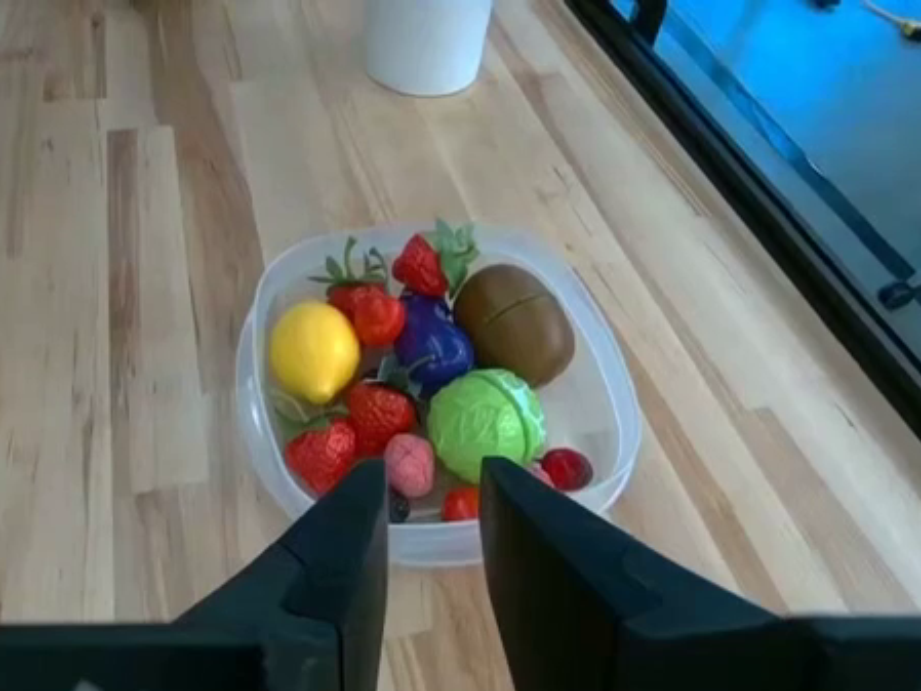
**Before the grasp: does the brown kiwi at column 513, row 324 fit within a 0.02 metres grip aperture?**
no

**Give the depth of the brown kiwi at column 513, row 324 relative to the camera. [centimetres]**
31.1 centimetres

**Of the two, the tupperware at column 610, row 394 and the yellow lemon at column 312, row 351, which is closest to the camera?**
the yellow lemon

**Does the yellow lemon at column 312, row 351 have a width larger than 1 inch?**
yes

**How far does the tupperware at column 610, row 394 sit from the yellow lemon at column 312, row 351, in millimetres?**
162 millimetres

